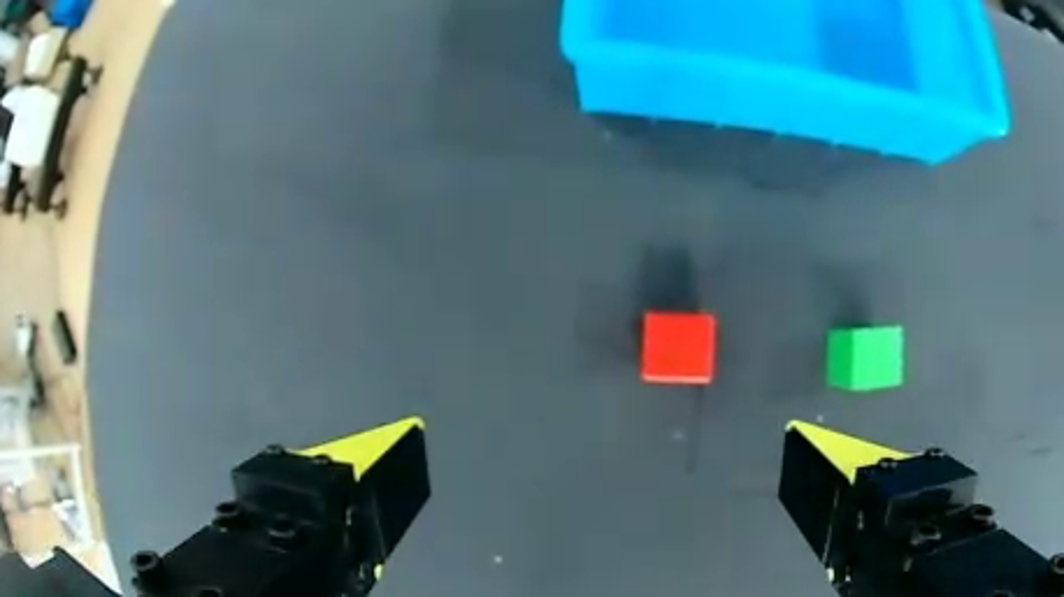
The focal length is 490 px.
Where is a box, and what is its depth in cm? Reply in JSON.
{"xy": [774, 33], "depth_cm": 26.4}
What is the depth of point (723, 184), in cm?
25.0
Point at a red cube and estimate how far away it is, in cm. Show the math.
Location: (681, 347)
Opposite edges: (640, 348), (716, 348)
Size in the image = 716 - 640 = 76 px
Real size ≈ 3.4 cm
Distance from the camera = focal length · real size / size in the image = 490 · 3.4 / 76 = 21.9 cm
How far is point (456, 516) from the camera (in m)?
0.224
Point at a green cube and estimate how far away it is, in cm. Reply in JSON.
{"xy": [865, 356], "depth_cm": 20.8}
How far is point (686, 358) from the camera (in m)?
0.209
